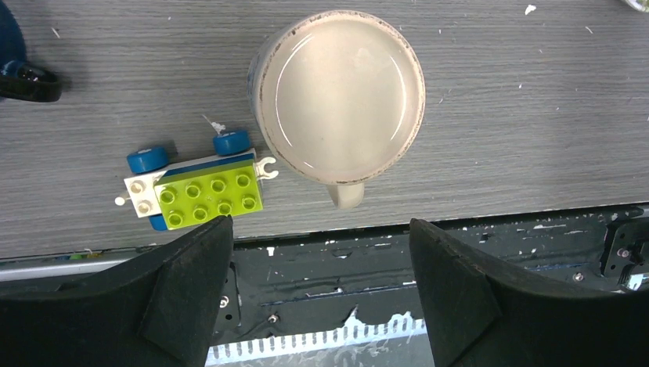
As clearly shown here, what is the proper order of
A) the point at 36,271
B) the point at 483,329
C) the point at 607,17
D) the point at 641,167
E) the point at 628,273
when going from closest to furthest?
1. the point at 483,329
2. the point at 36,271
3. the point at 607,17
4. the point at 641,167
5. the point at 628,273

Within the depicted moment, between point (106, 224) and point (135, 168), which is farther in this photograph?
point (106, 224)

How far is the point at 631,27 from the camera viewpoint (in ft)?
1.007

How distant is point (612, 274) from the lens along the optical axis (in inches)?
15.30

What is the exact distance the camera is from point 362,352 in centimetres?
36.4

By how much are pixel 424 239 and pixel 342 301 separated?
0.232 m

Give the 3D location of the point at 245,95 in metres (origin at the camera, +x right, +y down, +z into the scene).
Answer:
(-0.062, -0.069, 0.266)

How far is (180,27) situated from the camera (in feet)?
0.798

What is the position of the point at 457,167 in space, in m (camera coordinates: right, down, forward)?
(0.126, -0.016, 0.319)

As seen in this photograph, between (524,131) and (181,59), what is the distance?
30.8 centimetres

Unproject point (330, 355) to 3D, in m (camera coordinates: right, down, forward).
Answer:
(0.007, 0.184, 0.357)

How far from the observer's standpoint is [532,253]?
1.201 ft

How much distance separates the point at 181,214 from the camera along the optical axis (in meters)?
0.217

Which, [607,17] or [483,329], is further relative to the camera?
[607,17]

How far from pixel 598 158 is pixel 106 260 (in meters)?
0.479

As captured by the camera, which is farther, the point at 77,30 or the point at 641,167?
the point at 641,167

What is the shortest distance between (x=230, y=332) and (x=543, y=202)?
1.128 ft

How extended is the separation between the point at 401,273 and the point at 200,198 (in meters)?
0.218

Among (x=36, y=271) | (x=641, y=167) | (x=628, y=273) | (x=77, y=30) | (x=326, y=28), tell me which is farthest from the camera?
(x=628, y=273)

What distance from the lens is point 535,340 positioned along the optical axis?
0.061 m

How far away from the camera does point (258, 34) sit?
0.833 ft

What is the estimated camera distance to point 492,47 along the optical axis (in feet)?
0.949

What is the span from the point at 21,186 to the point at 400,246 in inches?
12.67
